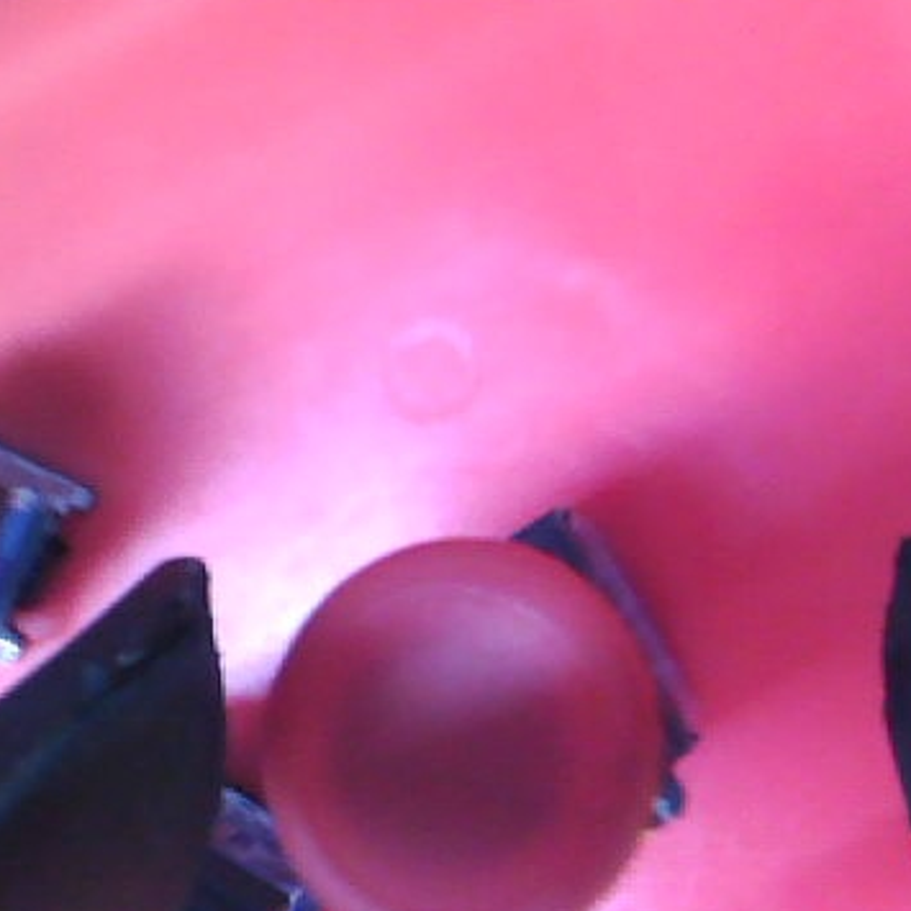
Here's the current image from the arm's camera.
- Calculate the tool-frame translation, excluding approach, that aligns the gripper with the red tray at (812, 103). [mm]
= right: 38 and up: 30
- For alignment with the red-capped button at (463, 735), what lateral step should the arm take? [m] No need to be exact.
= left: 0.01
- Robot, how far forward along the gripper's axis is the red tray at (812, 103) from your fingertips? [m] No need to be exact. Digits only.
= 0.10
